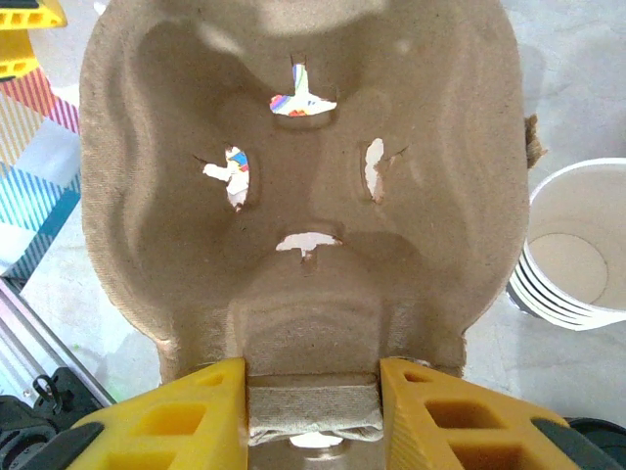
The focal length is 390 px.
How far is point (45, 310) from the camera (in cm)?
57.1
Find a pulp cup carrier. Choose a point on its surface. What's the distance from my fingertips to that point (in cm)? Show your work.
Where the fingertips would meet: pixel (314, 381), depth ~ 9.3 cm
Pulp cup carrier: pixel (294, 147), depth ~ 12.9 cm
Forward = object depth - fingertip depth = 12.9 - 9.3 = 3.6 cm
Right of the fingertips ~ -0.6 cm
Down from the fingertips ~ -6.5 cm
Total distance = sqrt(forward**2 + right**2 + down**2) = sqrt(3.6**2 + (-0.6)**2 + (-6.5)**2) = 7.5 cm
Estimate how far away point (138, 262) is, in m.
0.09
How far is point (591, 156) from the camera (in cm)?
37.9
